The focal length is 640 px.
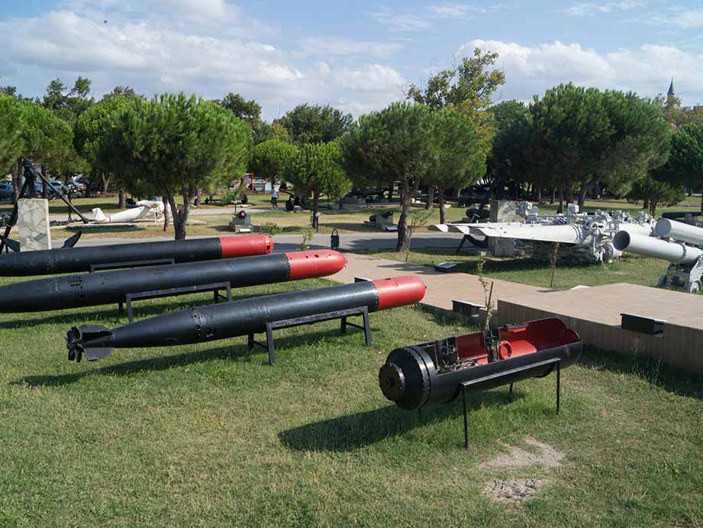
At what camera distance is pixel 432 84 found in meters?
46.5

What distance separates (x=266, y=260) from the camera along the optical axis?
1256 centimetres

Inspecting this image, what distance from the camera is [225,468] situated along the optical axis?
6058 mm

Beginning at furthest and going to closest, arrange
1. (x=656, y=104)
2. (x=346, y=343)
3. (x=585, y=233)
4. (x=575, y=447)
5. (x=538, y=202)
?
(x=538, y=202) → (x=656, y=104) → (x=585, y=233) → (x=346, y=343) → (x=575, y=447)

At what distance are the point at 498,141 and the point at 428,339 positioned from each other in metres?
23.6

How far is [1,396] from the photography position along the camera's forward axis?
7839 mm

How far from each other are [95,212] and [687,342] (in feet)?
90.3

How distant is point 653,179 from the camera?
3435 cm

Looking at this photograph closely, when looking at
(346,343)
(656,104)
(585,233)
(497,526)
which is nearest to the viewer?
(497,526)

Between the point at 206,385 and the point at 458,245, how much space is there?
58.0 ft

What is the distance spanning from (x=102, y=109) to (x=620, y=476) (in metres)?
38.1

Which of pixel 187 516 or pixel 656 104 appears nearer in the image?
pixel 187 516

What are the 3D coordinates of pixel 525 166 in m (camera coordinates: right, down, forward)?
(8.07, -4.53, 29.38)

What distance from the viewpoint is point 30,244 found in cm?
1867

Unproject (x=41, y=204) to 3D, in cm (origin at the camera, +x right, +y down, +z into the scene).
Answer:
(-897, -173, 1856)

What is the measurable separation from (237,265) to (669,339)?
7509 mm

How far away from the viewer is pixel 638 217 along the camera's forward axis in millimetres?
20379

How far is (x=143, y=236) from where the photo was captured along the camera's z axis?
85.3 feet

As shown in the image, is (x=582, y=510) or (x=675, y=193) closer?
(x=582, y=510)

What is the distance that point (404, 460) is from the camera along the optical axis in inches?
245

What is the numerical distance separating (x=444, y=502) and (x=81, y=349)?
4.85 meters

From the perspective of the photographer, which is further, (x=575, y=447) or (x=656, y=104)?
(x=656, y=104)

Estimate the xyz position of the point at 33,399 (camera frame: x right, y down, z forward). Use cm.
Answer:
(-386, 164, 777)
